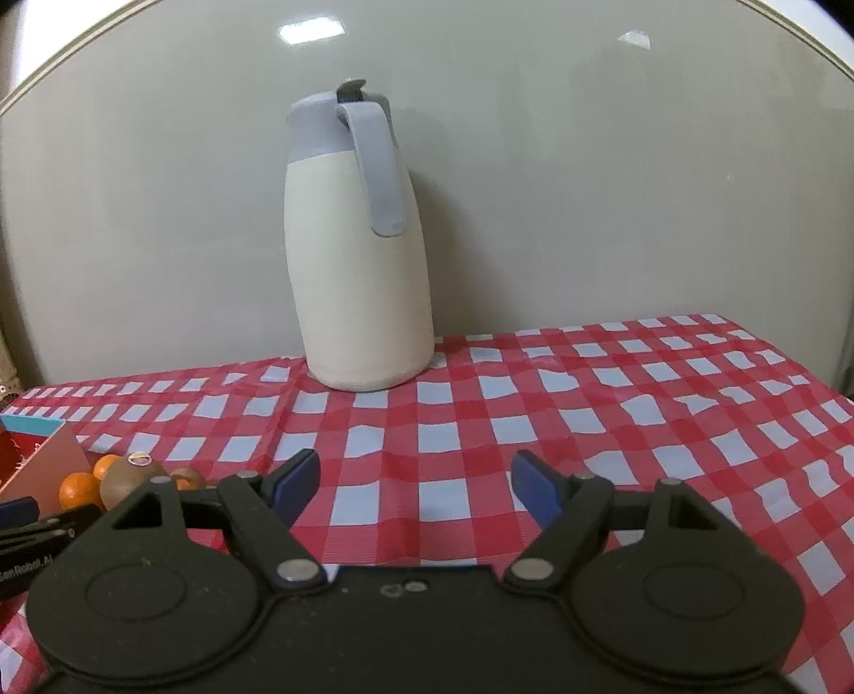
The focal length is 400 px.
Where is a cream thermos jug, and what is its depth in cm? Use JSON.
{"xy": [354, 242], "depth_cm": 30.1}
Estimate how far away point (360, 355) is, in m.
0.341
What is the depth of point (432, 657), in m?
0.040
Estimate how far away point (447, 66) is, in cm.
34.6
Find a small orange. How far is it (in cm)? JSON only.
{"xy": [102, 463], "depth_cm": 23.3}
